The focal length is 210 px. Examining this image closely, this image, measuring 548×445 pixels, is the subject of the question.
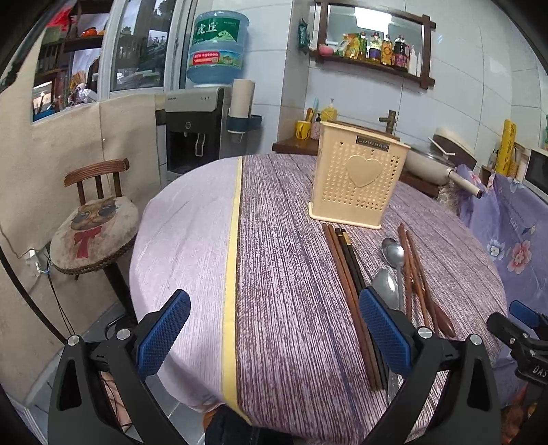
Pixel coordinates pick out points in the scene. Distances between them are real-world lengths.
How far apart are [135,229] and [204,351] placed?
0.45m

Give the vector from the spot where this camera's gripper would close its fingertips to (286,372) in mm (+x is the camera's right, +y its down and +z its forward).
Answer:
(10, 76, 5)

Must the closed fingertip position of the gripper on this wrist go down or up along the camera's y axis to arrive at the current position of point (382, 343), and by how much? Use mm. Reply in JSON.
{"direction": "down", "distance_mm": 18}

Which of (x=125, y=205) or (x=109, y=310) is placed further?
(x=109, y=310)

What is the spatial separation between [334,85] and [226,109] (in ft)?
2.40

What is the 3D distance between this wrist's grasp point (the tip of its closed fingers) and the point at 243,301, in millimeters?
77

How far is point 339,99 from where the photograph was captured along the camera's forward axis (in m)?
1.05

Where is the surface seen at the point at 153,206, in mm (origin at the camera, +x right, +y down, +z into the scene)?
(-210, -40, 319)

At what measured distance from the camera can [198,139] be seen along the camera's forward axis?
808 millimetres

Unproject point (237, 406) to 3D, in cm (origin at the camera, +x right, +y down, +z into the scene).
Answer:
(-2.7, 12.6, 10.8)

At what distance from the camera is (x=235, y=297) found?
0.20 meters

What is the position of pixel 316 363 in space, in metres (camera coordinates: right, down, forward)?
(0.034, 0.109, 0.143)

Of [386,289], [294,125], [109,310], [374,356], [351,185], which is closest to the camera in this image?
[374,356]

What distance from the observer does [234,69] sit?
71.9cm

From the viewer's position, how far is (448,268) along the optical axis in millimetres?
256

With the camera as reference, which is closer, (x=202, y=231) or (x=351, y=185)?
(x=202, y=231)

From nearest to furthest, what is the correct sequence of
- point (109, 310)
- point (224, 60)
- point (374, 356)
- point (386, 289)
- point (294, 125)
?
1. point (374, 356)
2. point (386, 289)
3. point (224, 60)
4. point (109, 310)
5. point (294, 125)

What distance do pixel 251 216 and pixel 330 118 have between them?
41.33 inches

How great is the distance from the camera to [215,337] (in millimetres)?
155

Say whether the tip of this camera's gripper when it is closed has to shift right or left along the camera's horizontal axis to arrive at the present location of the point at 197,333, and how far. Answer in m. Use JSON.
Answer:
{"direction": "left", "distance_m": 0.065}

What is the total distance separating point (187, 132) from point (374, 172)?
836 mm

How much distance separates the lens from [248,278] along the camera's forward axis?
0.716ft

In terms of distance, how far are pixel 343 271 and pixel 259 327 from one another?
0.12 metres

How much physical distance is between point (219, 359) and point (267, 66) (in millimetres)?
1077

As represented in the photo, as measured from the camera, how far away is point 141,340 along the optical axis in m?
0.06

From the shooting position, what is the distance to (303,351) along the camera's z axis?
15.3 centimetres

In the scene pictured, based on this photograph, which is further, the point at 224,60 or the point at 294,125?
the point at 294,125
